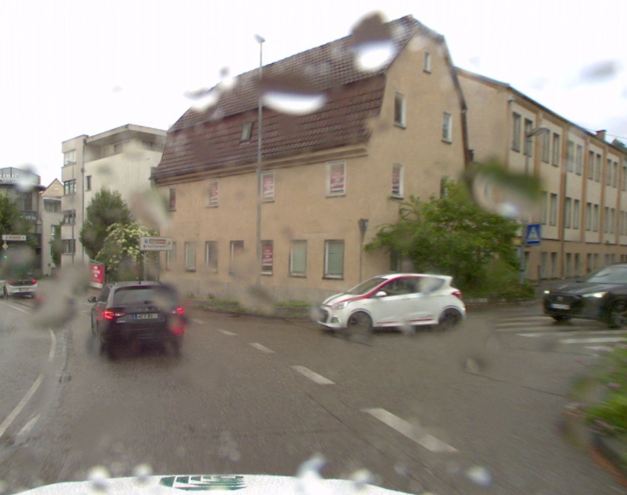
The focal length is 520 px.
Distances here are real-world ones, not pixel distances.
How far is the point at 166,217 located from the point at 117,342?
63.8 feet

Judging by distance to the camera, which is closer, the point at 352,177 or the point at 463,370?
the point at 463,370

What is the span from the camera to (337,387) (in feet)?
24.0

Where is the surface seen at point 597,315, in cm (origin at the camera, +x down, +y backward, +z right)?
(176, -1521, 697)

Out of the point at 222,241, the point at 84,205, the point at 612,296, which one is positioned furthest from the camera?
the point at 84,205

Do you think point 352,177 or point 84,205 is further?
point 84,205

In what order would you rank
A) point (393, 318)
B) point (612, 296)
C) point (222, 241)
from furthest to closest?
1. point (222, 241)
2. point (612, 296)
3. point (393, 318)

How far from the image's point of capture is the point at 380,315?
13.8m

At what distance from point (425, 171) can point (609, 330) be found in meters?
16.9

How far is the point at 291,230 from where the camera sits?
22283 millimetres

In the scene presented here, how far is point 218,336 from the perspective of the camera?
1249cm

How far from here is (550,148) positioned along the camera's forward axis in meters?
36.3

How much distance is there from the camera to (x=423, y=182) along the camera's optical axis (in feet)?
76.6

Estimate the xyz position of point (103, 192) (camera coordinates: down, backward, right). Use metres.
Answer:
(-4.40, -38.77, -16.57)

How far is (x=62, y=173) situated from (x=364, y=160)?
39579 mm

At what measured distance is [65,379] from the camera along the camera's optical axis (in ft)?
24.2

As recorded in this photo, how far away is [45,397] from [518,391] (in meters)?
6.18

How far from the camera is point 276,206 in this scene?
2279 centimetres

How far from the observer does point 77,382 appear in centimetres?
716

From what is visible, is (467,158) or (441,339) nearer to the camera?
(441,339)

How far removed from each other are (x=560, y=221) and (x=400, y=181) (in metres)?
19.7

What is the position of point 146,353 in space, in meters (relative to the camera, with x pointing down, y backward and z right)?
(1.97, -9.27, -3.15)

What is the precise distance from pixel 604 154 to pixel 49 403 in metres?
47.3
